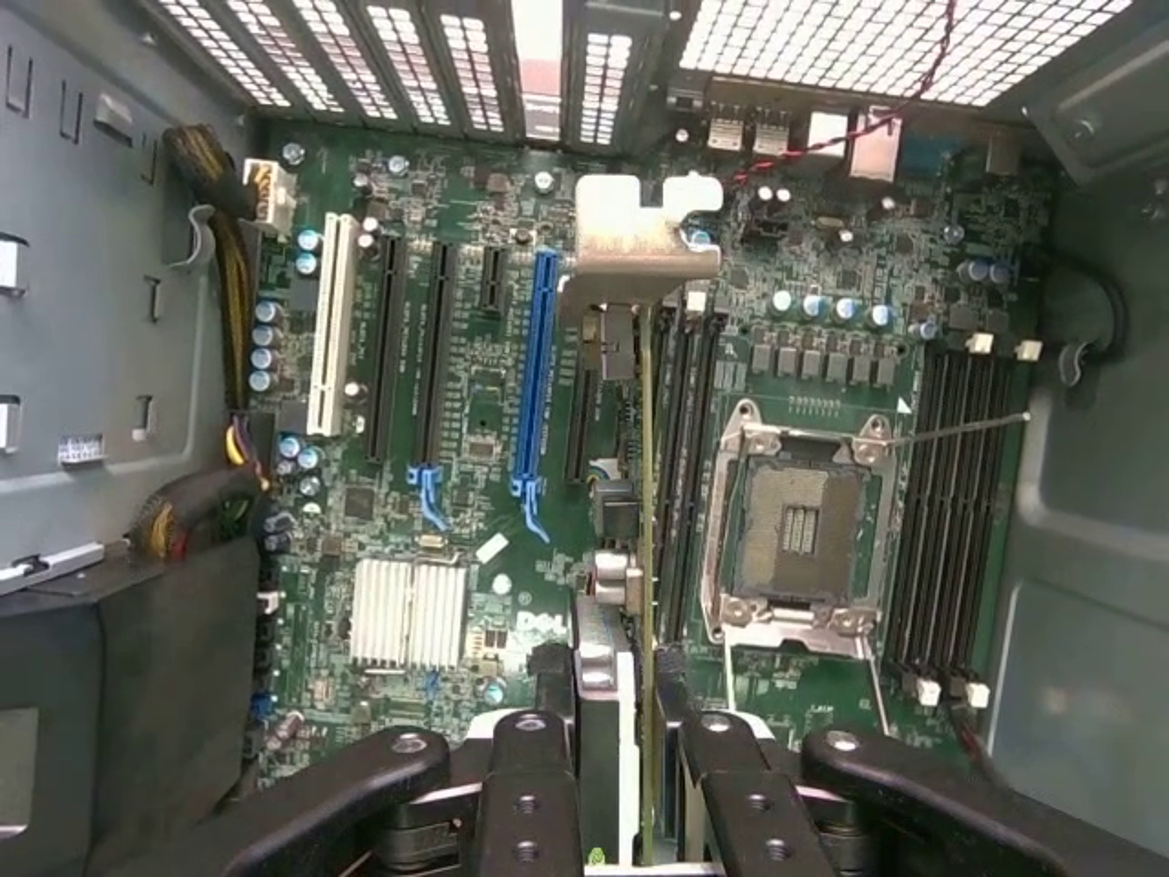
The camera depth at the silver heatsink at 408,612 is 11 inches.
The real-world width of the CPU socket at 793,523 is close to 3 inches.
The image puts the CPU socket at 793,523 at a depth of 12 inches.
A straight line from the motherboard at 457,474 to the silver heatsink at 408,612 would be 2 inches long.
